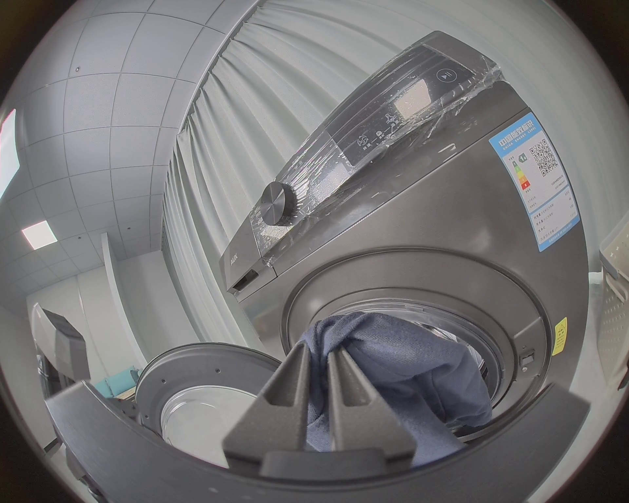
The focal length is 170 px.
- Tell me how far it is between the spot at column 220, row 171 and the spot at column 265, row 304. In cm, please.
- 130.3 centimetres
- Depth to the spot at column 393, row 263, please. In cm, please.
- 17.3 centimetres
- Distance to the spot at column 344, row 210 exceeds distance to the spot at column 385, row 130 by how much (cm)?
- 5.0 centimetres
